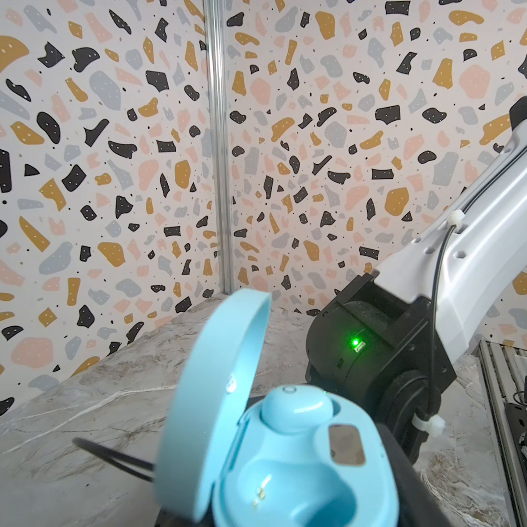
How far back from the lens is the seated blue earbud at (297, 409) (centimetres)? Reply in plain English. The seated blue earbud at (297, 409) appears at a camera distance of 8 cm.
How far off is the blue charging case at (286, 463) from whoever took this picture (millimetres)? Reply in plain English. The blue charging case at (286, 463) has a depth from the camera of 71 mm.
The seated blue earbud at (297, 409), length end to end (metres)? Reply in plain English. The real-world length of the seated blue earbud at (297, 409) comes to approximately 0.02 m.
